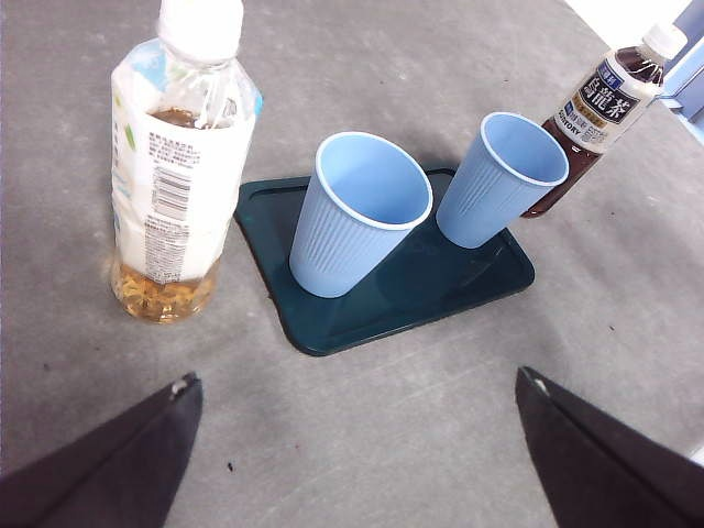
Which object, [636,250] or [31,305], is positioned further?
[636,250]

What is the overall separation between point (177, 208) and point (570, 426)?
0.20 meters

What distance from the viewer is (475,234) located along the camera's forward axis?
1.511ft

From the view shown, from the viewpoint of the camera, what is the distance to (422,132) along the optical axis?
0.57 meters

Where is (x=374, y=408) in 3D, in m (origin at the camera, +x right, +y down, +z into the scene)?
(0.010, 0.102, 0.354)

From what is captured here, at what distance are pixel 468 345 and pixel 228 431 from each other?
0.21 m

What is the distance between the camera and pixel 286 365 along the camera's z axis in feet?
1.14

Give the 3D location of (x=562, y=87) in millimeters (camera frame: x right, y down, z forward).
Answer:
(311, -273, 770)

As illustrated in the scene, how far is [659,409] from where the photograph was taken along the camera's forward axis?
460mm

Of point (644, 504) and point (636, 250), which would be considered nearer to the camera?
point (644, 504)

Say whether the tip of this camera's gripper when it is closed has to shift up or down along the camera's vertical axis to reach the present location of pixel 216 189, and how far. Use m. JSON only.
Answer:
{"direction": "up", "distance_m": 0.065}

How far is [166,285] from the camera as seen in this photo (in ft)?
0.96

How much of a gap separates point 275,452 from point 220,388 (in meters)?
0.05

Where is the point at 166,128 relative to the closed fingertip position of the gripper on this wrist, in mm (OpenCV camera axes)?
(-80, -85, 81)

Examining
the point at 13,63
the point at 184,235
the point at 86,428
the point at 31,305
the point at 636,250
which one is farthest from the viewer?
the point at 636,250

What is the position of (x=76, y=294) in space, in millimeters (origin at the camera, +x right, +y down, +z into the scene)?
(-182, 19, 322)

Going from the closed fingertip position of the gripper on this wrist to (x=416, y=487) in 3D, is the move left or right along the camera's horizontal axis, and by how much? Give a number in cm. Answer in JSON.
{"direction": "right", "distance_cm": 3.6}

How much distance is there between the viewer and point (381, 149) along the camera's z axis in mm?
348

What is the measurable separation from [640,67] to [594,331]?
9.43 inches

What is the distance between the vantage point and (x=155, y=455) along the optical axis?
9.9 centimetres

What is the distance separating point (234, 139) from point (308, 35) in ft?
1.40

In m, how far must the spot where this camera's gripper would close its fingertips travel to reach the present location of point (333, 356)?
0.25

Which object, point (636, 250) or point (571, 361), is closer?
point (571, 361)

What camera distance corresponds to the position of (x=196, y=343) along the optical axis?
333mm

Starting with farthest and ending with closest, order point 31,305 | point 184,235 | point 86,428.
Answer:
1. point 31,305
2. point 86,428
3. point 184,235

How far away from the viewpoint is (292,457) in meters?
0.32

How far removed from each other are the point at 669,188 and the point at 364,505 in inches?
25.48
